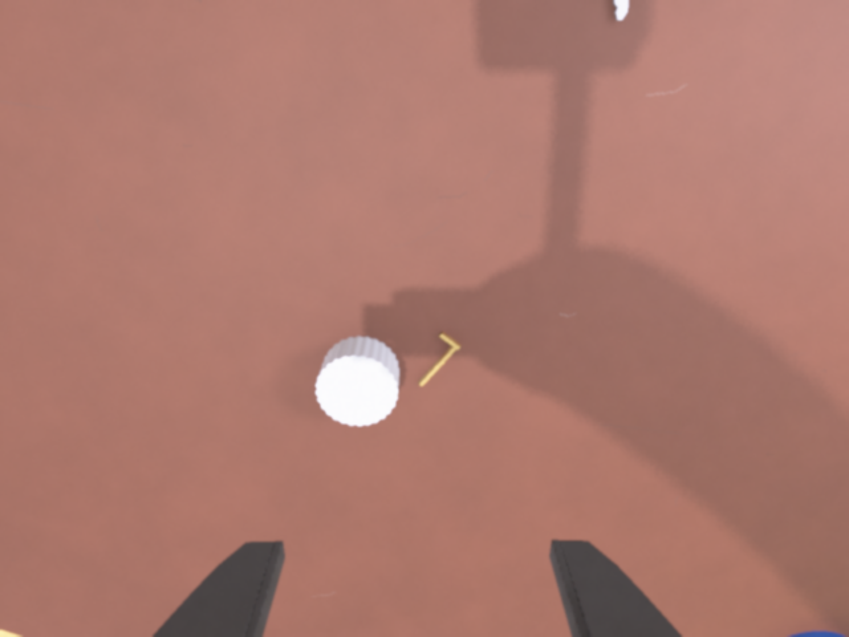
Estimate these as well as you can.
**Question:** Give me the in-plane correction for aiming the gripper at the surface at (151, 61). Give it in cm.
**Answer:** The move is 12.1 centimeters left and 13.1 centimeters up.

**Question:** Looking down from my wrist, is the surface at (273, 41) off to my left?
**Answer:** Yes

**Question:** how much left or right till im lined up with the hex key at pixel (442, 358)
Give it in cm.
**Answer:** Close to 1.4 centimeters right.

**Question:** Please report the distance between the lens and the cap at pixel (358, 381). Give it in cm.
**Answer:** 27.5 centimeters, roughly.

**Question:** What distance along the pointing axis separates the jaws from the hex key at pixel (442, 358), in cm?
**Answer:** It's 15.1 centimeters.

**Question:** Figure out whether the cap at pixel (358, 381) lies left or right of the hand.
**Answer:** Should be left.

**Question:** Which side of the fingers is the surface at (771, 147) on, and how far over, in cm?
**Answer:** Close to 17.4 centimeters right.

